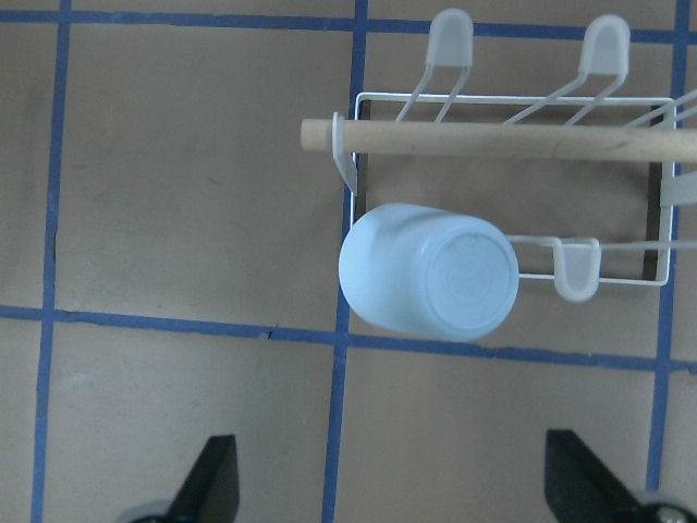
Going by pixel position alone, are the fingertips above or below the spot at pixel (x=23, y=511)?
Above
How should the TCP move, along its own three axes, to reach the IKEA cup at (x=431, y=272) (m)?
Right by 0.023 metres, then up by 0.048 metres, then forward by 0.067 metres
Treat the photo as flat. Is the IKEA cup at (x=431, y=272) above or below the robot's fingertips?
Above
